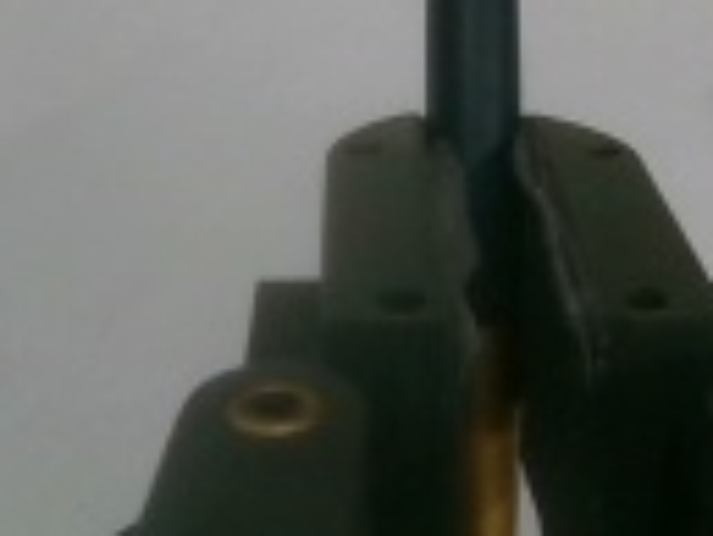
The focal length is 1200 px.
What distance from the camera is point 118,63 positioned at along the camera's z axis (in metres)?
0.212

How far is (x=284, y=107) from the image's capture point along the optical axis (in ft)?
0.706

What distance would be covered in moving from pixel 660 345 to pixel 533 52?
0.566 ft

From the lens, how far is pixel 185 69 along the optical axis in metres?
0.215

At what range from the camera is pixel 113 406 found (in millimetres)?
185

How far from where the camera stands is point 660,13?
244 millimetres

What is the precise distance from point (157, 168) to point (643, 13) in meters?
0.107

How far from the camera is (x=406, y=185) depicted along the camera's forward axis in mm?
81

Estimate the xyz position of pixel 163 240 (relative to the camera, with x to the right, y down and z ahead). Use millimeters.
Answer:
(-32, -5, 199)

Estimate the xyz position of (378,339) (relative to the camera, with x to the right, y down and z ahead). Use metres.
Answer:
(0.001, 0.004, 0.068)

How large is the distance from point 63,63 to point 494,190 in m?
0.140

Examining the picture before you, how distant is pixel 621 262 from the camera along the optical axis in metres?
0.074

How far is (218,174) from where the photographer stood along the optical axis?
207 millimetres

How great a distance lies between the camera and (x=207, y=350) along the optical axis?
192 millimetres

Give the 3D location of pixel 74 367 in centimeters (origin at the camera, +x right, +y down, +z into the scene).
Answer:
(-4.3, 1.5, 18.7)
